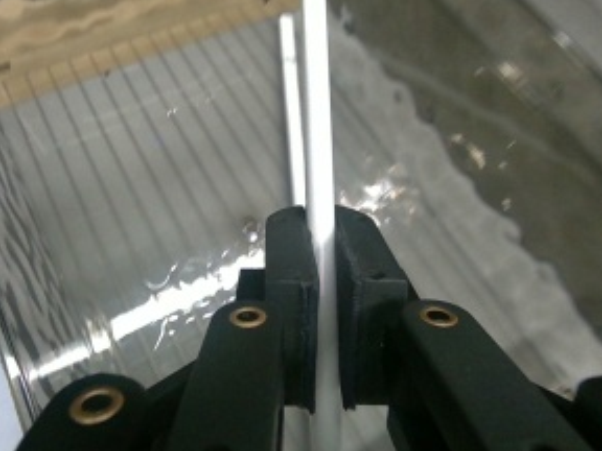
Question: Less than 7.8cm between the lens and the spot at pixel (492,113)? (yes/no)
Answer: No

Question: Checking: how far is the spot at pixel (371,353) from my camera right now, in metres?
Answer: 0.079m

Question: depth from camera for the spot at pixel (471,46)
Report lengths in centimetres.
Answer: 18.0cm

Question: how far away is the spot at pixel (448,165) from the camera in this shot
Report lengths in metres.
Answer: 0.190m

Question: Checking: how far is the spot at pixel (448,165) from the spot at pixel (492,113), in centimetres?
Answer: 2.6cm

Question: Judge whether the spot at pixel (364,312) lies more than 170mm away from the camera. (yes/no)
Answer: No

